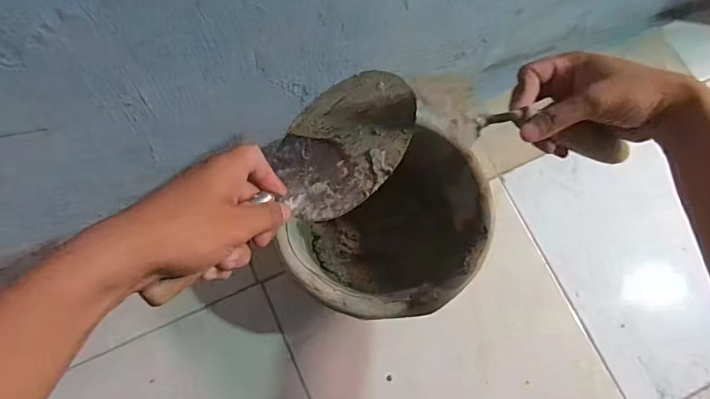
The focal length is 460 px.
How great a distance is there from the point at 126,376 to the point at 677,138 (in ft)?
2.244

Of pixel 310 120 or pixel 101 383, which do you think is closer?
pixel 310 120

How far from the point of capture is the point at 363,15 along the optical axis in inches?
18.88

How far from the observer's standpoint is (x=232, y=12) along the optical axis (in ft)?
1.298

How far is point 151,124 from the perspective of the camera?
49.5cm

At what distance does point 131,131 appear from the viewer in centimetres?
49.2

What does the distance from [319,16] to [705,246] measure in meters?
0.387

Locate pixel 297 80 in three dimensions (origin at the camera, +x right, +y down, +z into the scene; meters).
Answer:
(-0.068, -0.139, 0.541)

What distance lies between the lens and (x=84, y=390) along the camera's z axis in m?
0.590

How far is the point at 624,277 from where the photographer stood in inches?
27.32

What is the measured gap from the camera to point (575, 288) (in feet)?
2.261

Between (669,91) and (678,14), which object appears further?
(678,14)

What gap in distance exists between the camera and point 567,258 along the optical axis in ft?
2.292

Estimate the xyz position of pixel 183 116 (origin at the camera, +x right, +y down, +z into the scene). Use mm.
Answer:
(-189, -91, 505)

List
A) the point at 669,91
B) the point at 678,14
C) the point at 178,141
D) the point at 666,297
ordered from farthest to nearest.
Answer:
the point at 678,14 > the point at 666,297 > the point at 178,141 > the point at 669,91

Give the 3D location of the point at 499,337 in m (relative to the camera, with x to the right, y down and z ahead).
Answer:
(0.207, 0.198, 0.658)

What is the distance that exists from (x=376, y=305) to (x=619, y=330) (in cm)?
40.9

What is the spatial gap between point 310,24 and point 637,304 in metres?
0.610

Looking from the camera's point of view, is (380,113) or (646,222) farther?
(646,222)

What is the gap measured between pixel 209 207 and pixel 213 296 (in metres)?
0.401

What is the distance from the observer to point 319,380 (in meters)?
0.632

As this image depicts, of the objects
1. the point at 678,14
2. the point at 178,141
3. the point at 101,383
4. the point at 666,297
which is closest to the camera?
the point at 178,141

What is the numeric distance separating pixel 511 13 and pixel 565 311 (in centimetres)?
43.0
